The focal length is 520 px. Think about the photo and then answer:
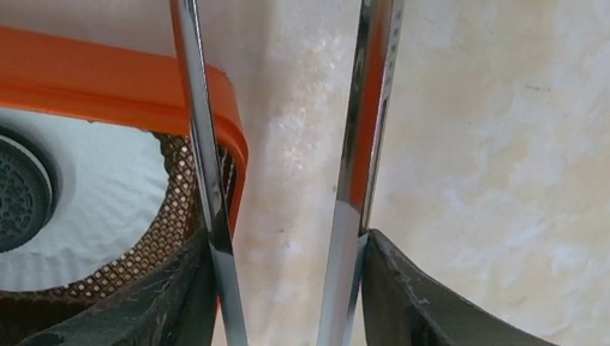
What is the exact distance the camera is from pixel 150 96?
0.144 m

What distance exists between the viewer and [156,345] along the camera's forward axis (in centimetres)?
7.8

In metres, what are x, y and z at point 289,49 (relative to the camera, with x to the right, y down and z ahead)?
(-0.005, -0.044, 0.186)

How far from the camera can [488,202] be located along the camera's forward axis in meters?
0.235

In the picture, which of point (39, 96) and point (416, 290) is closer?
point (416, 290)

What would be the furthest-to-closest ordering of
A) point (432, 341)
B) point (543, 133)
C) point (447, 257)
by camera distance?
point (447, 257) → point (543, 133) → point (432, 341)

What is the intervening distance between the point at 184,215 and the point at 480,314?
5.22 inches

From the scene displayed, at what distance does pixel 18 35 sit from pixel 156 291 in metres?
0.109

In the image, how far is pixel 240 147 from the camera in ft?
0.471

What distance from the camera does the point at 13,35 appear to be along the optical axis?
0.158 m

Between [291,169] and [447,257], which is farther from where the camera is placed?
[447,257]

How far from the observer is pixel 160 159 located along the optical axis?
0.181 meters

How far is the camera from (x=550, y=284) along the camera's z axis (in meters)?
0.267

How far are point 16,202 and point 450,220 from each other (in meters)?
0.175

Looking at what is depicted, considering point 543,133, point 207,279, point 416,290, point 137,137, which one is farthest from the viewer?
point 543,133

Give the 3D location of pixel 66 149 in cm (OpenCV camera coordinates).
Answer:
(-8.0, -0.8, 17.4)

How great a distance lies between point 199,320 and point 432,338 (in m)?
0.054

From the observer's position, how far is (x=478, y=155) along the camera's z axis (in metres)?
0.222

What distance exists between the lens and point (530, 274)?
10.26 inches

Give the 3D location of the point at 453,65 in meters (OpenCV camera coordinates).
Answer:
(0.058, -0.042, 0.201)

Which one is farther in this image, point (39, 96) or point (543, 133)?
point (543, 133)

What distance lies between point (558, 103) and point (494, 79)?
35 mm
